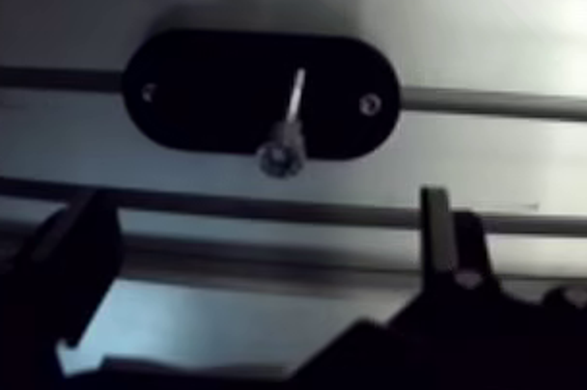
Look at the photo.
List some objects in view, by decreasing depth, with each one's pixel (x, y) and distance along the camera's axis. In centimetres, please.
- black oval plate: [188, 89]; 26.1 cm
- metal screw: [282, 155]; 23.1 cm

